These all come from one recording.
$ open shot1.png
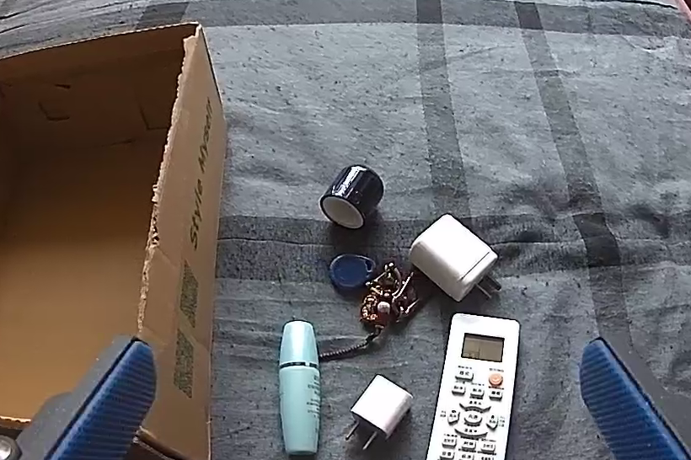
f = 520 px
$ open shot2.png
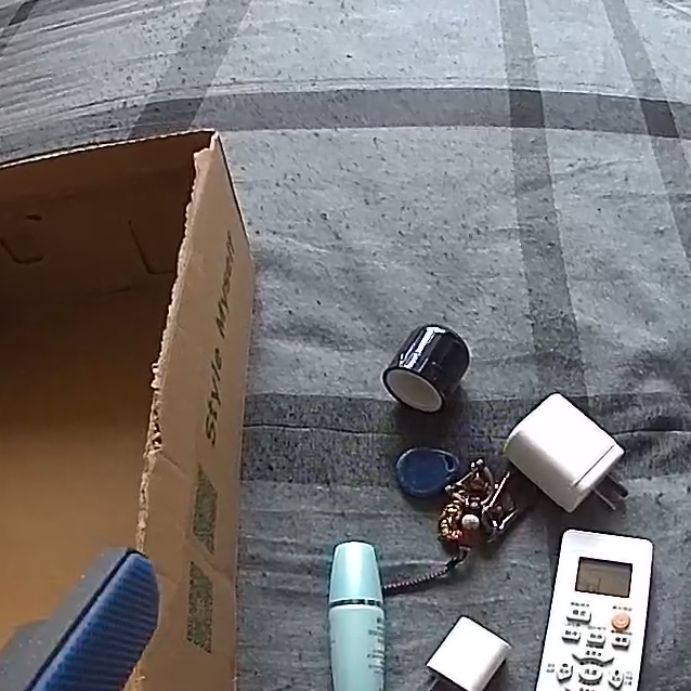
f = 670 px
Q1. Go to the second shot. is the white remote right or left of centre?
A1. right

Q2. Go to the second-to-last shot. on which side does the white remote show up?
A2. right

